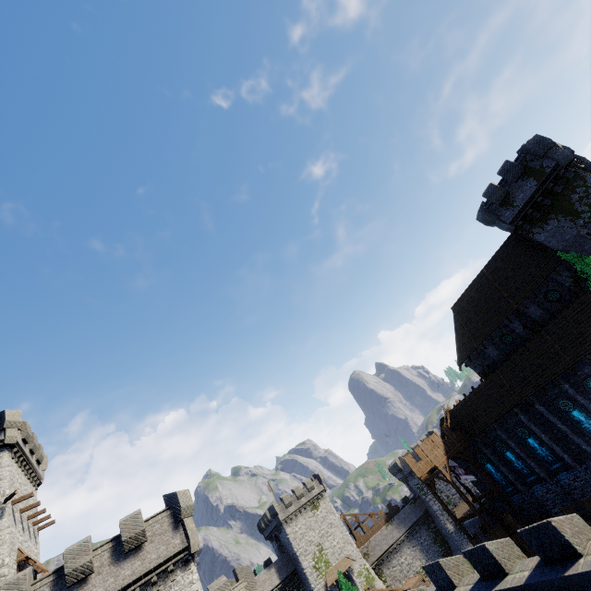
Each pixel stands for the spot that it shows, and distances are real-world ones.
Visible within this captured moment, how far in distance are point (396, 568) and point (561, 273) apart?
180ft

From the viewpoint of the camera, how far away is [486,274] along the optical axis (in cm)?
3325

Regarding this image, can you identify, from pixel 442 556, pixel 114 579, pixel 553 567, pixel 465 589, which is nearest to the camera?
pixel 553 567

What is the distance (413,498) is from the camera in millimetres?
60656

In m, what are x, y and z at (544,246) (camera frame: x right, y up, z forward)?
(22.99, 4.56, 27.30)

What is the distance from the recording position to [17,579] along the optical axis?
55.3 feet

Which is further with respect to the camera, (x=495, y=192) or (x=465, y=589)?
(x=495, y=192)

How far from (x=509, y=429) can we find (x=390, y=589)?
3684cm

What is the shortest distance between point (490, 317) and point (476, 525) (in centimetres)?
2327

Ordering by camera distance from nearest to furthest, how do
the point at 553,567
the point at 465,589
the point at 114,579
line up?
1. the point at 553,567
2. the point at 465,589
3. the point at 114,579

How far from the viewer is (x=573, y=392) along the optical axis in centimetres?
2414

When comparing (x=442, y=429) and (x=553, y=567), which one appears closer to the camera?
(x=553, y=567)

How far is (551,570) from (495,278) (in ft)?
94.4

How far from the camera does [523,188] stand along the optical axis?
26719 millimetres

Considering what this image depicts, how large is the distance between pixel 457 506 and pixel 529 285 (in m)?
48.1

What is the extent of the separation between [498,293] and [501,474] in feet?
61.2

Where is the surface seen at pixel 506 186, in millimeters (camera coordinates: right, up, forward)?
(19771, 10167, 27688)

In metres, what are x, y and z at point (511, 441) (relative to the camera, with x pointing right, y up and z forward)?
(20.91, -14.19, 28.66)

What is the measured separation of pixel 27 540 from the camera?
85.6 feet

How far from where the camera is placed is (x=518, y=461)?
28906 millimetres

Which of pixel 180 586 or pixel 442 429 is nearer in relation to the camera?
pixel 180 586

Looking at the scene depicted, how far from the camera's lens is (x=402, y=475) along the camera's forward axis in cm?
5834

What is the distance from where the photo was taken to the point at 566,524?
8969mm
